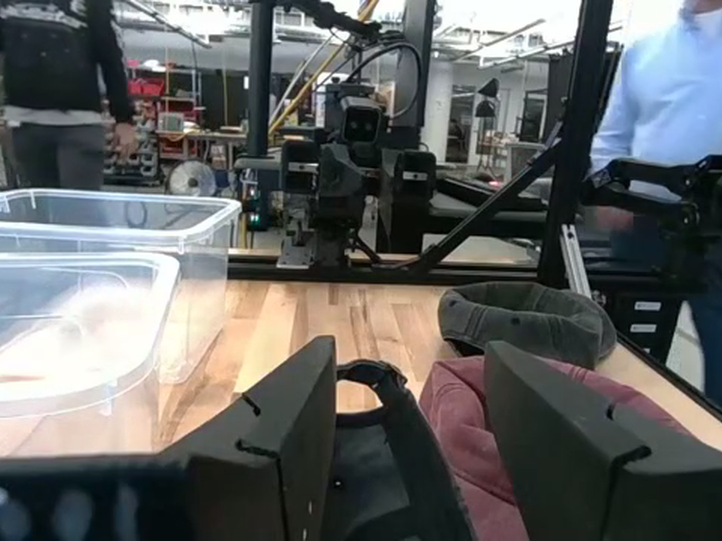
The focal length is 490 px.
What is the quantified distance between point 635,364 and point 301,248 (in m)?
0.462

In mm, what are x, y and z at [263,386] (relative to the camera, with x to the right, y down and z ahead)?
(-16, 19, 79)

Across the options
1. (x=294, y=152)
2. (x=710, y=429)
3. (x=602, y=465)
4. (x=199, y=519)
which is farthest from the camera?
(x=294, y=152)

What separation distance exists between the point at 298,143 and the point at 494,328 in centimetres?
29.9

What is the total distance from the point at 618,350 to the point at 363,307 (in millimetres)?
303

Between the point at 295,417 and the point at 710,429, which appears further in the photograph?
the point at 710,429

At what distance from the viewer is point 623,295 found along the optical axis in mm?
728

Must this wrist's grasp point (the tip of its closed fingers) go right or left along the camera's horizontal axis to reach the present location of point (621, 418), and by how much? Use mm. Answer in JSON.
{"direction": "right", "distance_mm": 25}

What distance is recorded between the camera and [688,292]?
2.392 feet

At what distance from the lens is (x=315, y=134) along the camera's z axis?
56.7 centimetres

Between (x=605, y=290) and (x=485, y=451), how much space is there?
1.753 feet

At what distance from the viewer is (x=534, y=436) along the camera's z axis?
80 millimetres

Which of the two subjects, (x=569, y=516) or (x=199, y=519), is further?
(x=569, y=516)

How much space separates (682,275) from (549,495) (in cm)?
79.2

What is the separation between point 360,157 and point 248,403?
530 millimetres

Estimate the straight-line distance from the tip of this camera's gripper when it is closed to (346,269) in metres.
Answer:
0.598

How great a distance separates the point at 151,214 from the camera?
0.518 m

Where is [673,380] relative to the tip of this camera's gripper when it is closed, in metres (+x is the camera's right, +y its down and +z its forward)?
(0.310, 0.094, 0.382)

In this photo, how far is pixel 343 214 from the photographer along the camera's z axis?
67.4 cm

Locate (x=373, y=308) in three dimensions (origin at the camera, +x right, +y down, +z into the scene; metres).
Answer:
(0.016, 0.048, 0.609)

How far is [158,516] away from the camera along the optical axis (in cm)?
3.6

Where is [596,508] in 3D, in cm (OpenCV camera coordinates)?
(3.1, 3.2, 6.3)

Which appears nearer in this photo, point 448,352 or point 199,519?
point 199,519

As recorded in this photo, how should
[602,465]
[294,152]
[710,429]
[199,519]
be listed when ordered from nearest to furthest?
[199,519] → [602,465] → [710,429] → [294,152]

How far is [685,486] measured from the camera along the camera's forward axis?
49 millimetres

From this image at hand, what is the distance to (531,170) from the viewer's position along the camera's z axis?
70.9 centimetres

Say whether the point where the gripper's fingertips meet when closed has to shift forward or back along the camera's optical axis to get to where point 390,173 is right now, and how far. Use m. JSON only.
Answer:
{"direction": "forward", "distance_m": 0.489}
